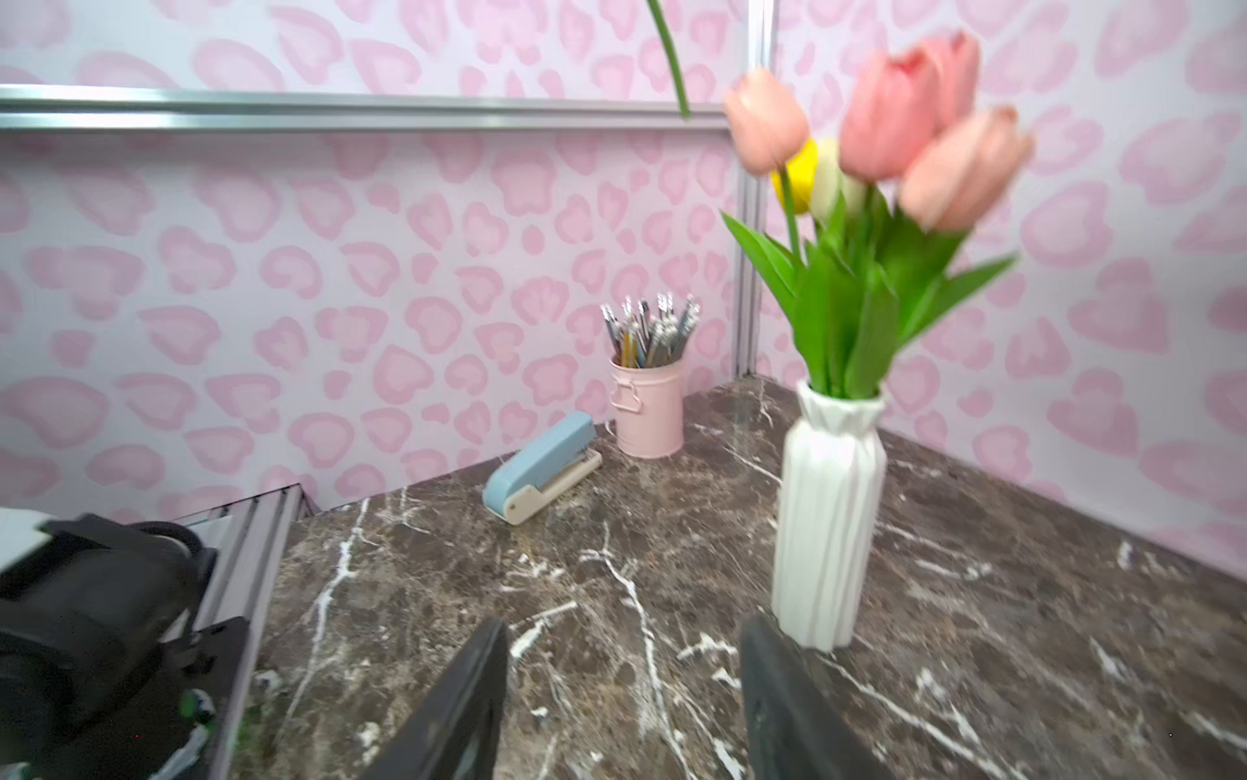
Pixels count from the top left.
To drag a cursor across this photo from the blue stapler at (556, 461) to the white ribbed vase at (833, 450), which way would you move the mouse, right or left?
Answer:
right
Should a claim that the salmon-pink tulip at (955, 182) takes up less space than the blue stapler at (556, 461) be corrected?
Answer:
no
If a pointer moved straight across the picture from left to right, would it pass the salmon-pink tulip at (955, 182) before the blue stapler at (556, 461)?
Answer:
no
Claim one: the white ribbed vase at (833, 450) is longer than the salmon-pink tulip at (955, 182). Claim two: the white ribbed vase at (833, 450) is shorter than the salmon-pink tulip at (955, 182). Which one can be rejected, claim one or claim two?
Answer:
claim two
Suppose the salmon-pink tulip at (955, 182) gets flicked horizontally so it crosses the whole picture before leaving. Does it go left or right?
Answer:
left
Reading the photo row by row from the bottom, which of the white ribbed vase at (833, 450) or the salmon-pink tulip at (955, 182) would you reach first?
Answer:
the white ribbed vase
